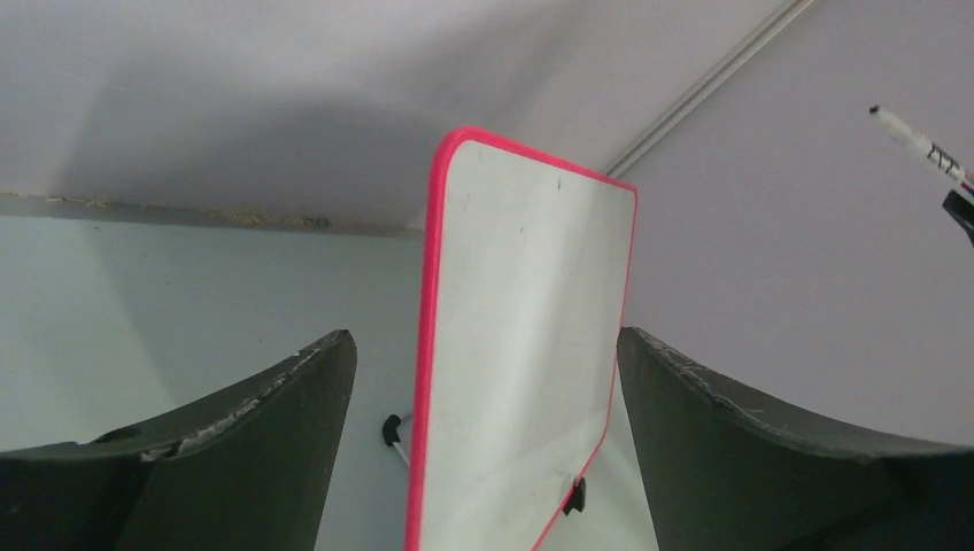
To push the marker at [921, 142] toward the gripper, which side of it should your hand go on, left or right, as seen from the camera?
Right.

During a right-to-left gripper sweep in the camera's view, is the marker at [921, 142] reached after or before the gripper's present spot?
Before.

